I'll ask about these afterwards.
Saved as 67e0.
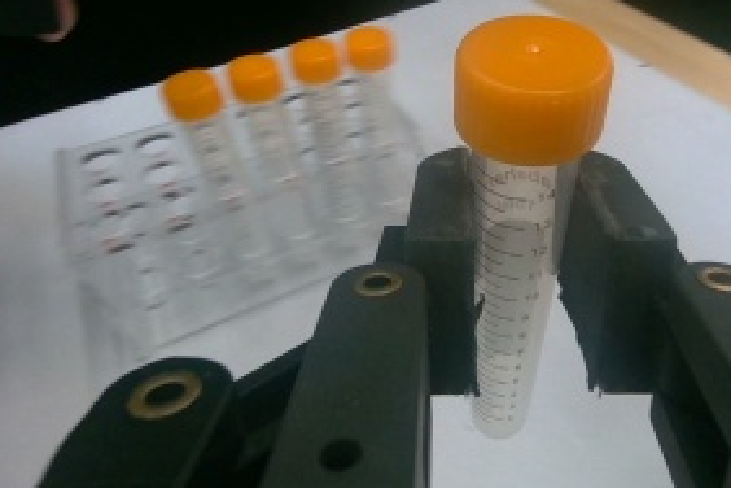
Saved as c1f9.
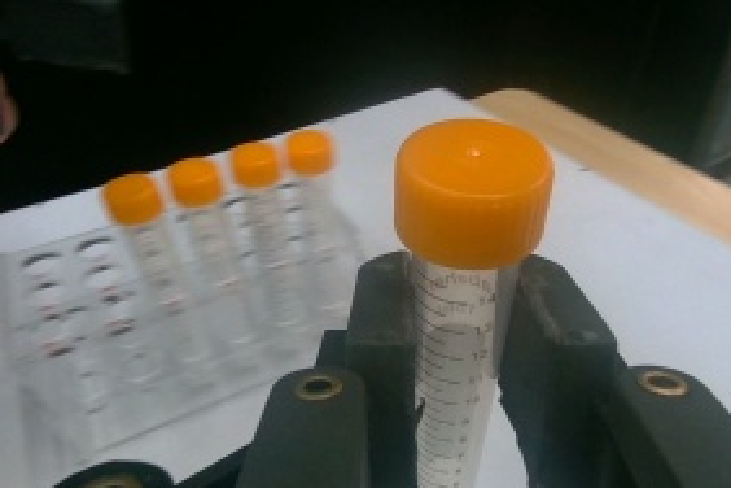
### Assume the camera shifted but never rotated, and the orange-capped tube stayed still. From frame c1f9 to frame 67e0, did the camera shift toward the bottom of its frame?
yes

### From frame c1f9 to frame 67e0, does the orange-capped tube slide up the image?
yes

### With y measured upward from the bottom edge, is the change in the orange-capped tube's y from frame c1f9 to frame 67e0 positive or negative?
positive

